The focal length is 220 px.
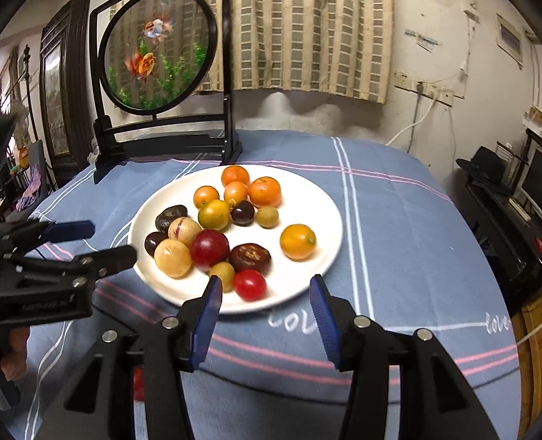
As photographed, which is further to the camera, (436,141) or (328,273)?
(436,141)

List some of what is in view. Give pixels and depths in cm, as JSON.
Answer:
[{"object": "red plum", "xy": [209, 249], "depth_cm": 20.1}, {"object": "white plate", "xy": [327, 205], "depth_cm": 27.3}, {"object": "black-framed round goldfish screen", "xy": [159, 51], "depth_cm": 29.6}, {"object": "cherry tomato", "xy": [250, 284], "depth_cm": 17.8}, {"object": "blue striped tablecloth", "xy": [413, 242], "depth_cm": 24.3}]

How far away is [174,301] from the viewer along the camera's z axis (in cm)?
16.1

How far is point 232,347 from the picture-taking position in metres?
0.16

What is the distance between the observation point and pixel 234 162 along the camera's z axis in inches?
16.47

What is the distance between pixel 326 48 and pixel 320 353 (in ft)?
3.29

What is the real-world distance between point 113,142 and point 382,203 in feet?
2.04

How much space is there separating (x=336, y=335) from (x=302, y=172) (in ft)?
1.08

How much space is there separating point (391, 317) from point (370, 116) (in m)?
0.97

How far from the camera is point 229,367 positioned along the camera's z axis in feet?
0.48

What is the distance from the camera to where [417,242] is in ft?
0.79

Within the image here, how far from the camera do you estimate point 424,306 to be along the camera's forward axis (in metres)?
0.17

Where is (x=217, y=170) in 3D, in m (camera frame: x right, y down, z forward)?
(-0.087, -0.081, 0.345)

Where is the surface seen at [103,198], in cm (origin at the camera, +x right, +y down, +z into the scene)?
(-33.2, -4.6, 34.2)

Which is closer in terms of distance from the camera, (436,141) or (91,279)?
(91,279)

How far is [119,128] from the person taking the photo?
40.1cm

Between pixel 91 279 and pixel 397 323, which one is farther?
pixel 397 323

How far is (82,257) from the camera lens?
94 millimetres
